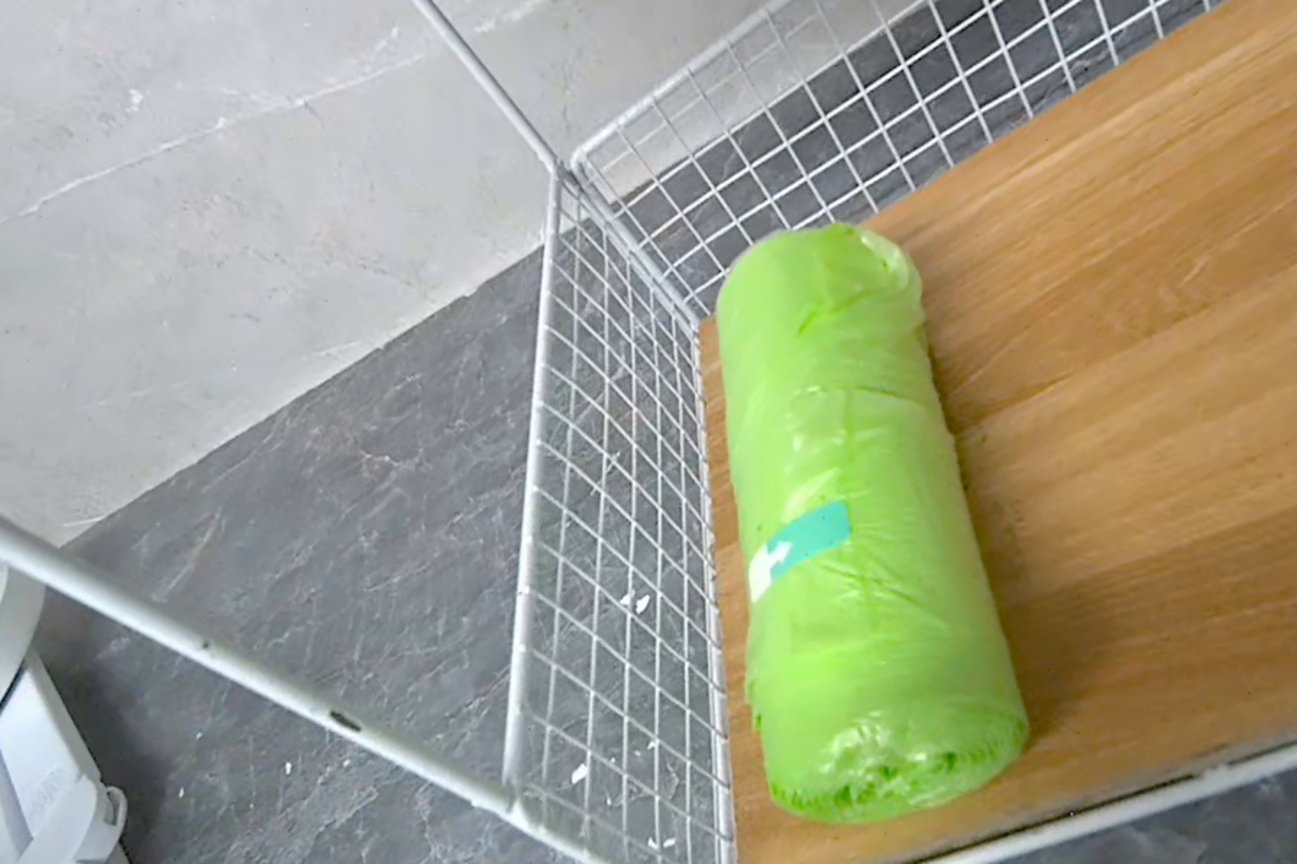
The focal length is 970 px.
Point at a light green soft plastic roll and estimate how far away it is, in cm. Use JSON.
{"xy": [880, 680], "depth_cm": 17.8}
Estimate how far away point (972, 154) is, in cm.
31.6
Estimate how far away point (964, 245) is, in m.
0.282
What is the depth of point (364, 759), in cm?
34.5
